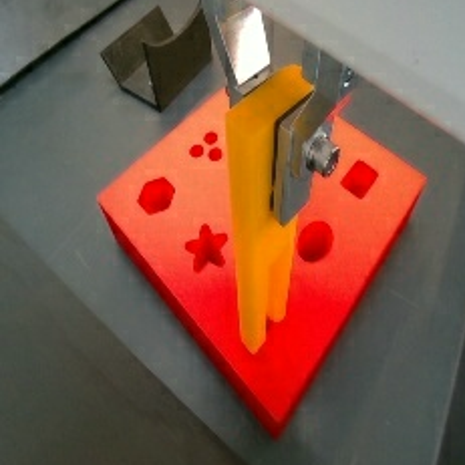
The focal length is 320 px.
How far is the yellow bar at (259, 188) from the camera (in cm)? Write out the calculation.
True size ≈ 13.2 cm
Opposite edges: (243, 338), (271, 80)
Apparent size = √((271 - 243)² + (338 - 80)²) = 260 px
Distance from the camera = focal length · true size / apparent size = 320 · 13.2 / 260 = 16.2 cm
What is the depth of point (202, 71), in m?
0.476
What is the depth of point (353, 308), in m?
0.278
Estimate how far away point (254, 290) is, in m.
0.173
